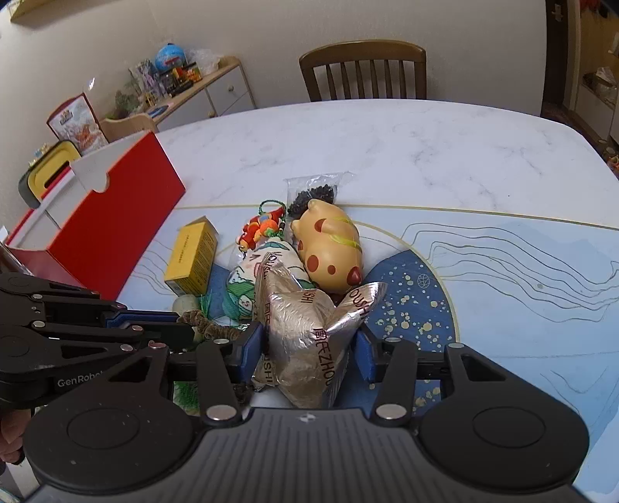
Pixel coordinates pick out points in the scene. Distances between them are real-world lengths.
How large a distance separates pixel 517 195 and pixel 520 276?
0.11 metres

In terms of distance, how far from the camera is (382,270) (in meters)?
0.23

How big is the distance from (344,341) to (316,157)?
29.2cm

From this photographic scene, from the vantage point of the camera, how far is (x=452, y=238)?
0.766 feet

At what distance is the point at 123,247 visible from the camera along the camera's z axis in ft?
0.95

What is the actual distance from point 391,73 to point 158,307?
1.03 meters

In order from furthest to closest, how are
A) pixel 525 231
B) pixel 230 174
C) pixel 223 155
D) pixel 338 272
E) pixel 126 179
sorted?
pixel 223 155
pixel 230 174
pixel 126 179
pixel 525 231
pixel 338 272

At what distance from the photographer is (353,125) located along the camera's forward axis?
402mm

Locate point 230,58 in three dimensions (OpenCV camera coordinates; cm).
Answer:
(-31.9, -83.8, 97.6)

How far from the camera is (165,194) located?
35.2 centimetres

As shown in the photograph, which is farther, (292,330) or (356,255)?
(356,255)

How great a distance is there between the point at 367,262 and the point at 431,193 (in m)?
0.11

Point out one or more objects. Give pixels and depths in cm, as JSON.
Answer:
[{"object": "spotted toy pig", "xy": [329, 248], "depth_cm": 20.1}, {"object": "silver foil packet", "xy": [302, 329], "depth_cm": 12.4}, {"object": "red box", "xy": [116, 228], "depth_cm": 28.0}]

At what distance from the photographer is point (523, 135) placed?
1.027 ft

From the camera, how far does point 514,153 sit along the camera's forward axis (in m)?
0.29

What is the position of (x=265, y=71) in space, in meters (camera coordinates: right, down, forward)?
(-0.170, -0.785, 1.031)

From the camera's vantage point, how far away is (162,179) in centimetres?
34.2

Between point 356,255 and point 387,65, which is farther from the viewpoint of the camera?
point 387,65
